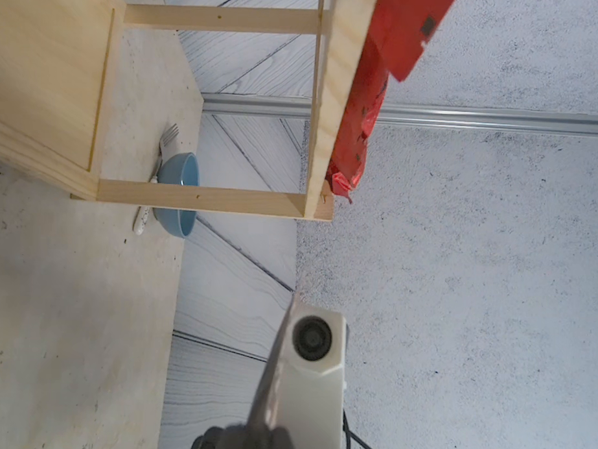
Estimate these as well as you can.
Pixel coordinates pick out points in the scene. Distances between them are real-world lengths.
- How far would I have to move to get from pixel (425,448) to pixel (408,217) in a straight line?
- 14.2 inches.
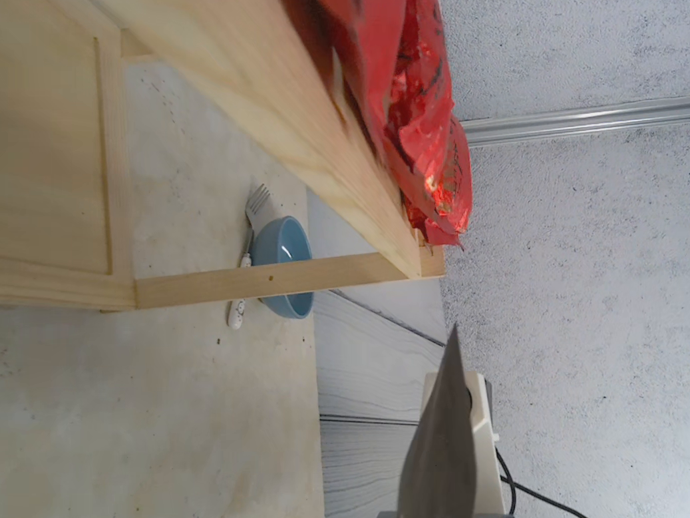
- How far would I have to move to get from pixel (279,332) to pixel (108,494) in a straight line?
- 12.4 inches.
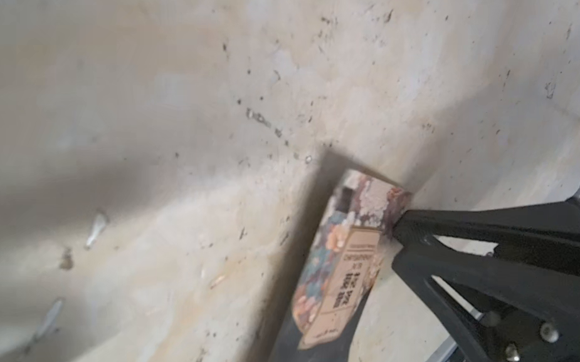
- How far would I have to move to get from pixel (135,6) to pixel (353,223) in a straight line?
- 4.4 inches.
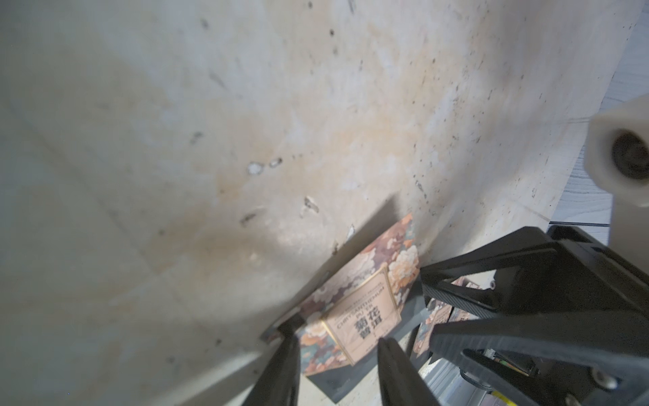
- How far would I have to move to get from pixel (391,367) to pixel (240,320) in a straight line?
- 2.0 inches.
